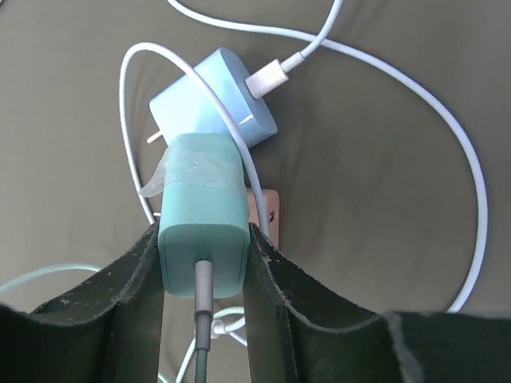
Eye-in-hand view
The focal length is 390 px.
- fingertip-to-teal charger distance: 0.9 inches
